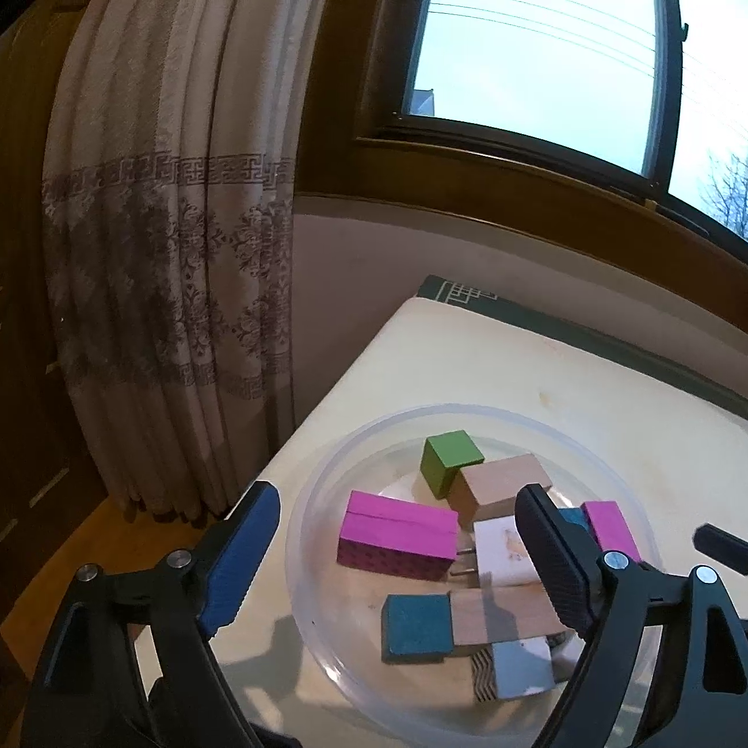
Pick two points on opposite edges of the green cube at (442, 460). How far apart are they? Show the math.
Actual size ≈ 3.9 cm
Opposite edges: (424, 478), (469, 437)
Size in the image = √((469 − 424)² + (478 − 437)²) = 61 px
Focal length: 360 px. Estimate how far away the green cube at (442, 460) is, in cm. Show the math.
Distance from the camera = focal length × actual size / size in the image = 360 × 3.9 / 61 = 23.0 cm
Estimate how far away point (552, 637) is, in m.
0.130
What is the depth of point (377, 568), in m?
0.174
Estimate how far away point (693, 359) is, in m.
0.475
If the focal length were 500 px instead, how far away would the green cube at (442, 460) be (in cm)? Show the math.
Distance from the camera = focal length × actual size / size in the image = 500 × 3.9 / 61 = 32.0 cm
